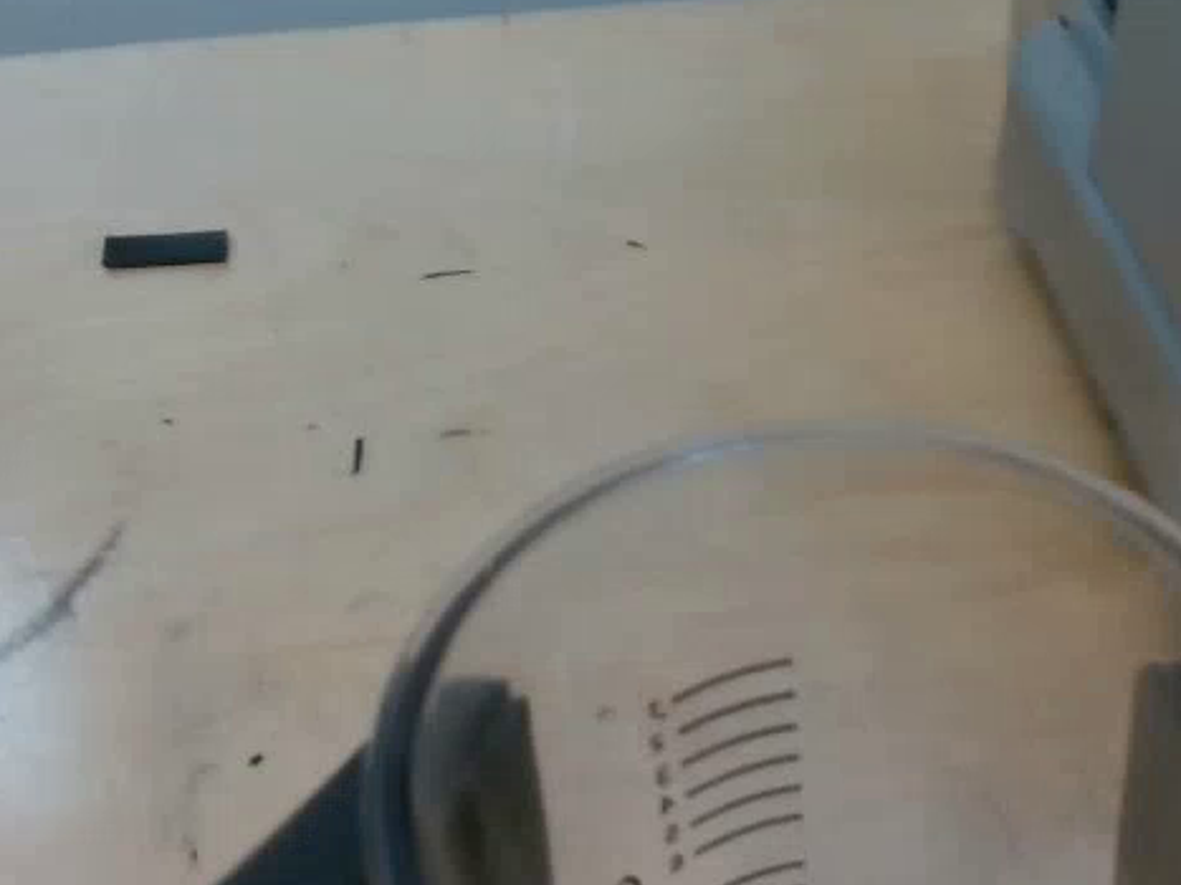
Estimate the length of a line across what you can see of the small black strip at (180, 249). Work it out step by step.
Real size ~ 3.2 cm
Endpoints: (101, 254), (230, 247)
Apparent size = sqrt((230 - 101)**2 + (254 - 247)**2) = 129 px
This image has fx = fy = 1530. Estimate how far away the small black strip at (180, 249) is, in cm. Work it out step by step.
Depth = focal length * real size / apparent size = 1530 * 3.2 / 129 = 38.0 cm
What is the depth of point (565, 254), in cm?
40.4
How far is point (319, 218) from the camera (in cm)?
41.6
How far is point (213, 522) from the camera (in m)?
0.33
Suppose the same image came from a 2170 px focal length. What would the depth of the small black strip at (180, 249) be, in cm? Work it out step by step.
Depth = focal length * real size / apparent size = 2170 * 3.2 / 129 = 53.8 cm
